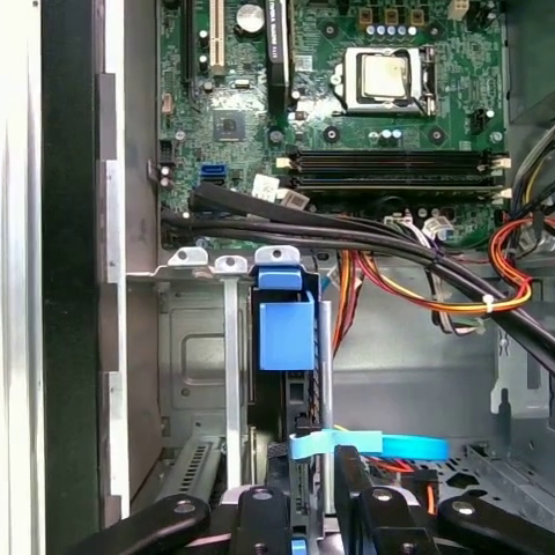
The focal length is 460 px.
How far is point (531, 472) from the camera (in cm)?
29.7
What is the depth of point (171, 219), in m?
0.287
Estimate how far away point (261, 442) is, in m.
0.179
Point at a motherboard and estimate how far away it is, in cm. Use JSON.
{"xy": [345, 106], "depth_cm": 31.7}
